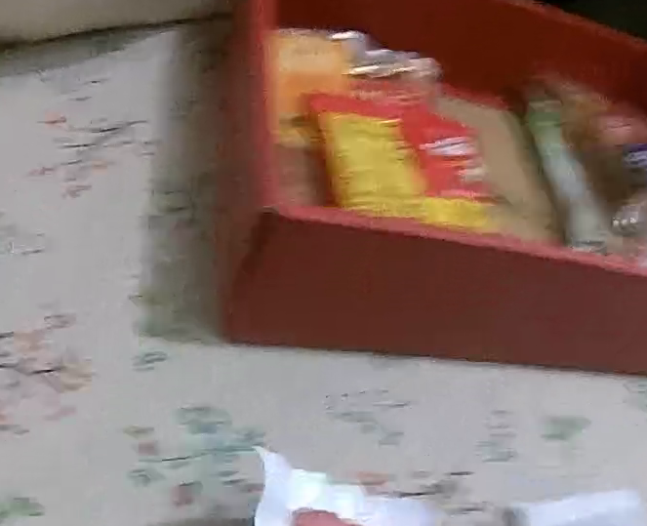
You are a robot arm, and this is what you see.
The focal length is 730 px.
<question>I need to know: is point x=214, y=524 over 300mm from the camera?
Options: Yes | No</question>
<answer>No</answer>
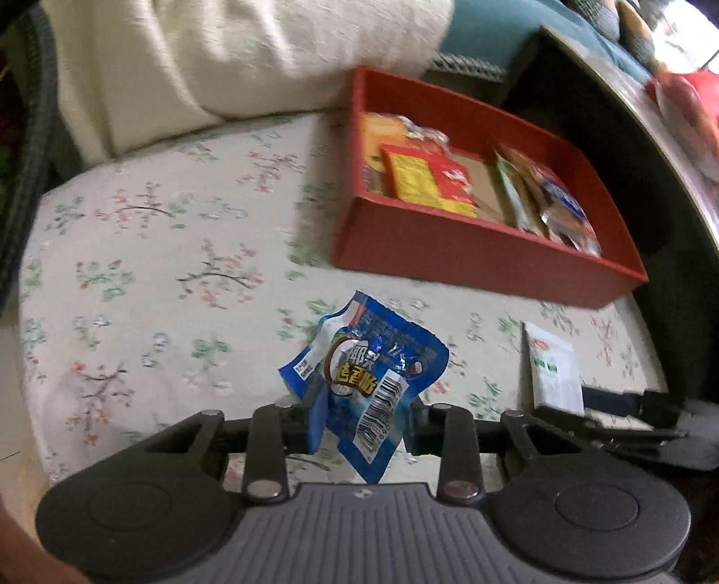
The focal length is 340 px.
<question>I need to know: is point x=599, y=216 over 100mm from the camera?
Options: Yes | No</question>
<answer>Yes</answer>
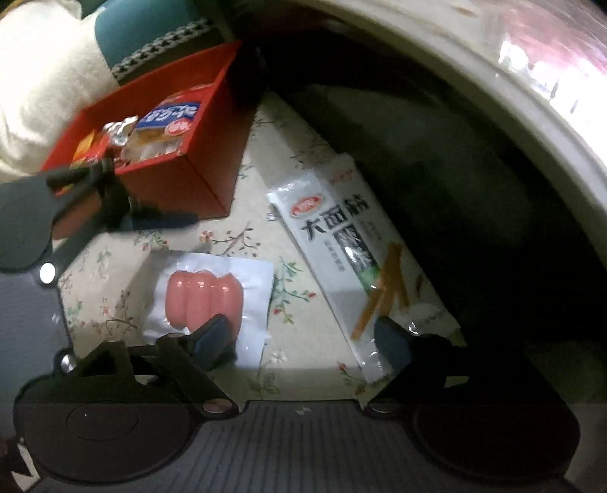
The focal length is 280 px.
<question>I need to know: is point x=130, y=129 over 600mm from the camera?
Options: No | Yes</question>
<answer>No</answer>
